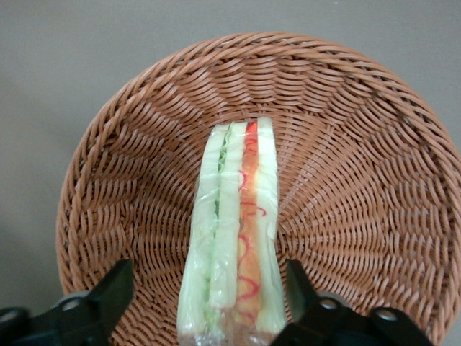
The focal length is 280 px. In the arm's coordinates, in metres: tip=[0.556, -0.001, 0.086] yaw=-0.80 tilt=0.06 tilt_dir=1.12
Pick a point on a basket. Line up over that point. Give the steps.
Basket: at (360, 179)
Where the gripper would land: (211, 266)
Gap right in the image: about 0.119 m
Gap up in the image: about 0.041 m
Image right, in the arm's axes = (cos(yaw), sin(yaw)) = (cos(-0.80), sin(-0.80)) = (0.697, -0.717)
Image up, in the arm's axes = (-sin(yaw), cos(yaw)) = (0.717, 0.697)
Move = gap right * image right + gap up * image up = 0.119 * (0.697, -0.717) + 0.041 * (0.717, 0.697) = (0.112, -0.057) m
Goal = tip + move = (0.556, -0.001) + (0.112, -0.057) = (0.668, -0.058) m
Length of the move = sqrt(0.112^2 + (-0.057)^2) = 0.126 m
Lined up already (within 0.02 m)? 0.126 >= 0.02, so no
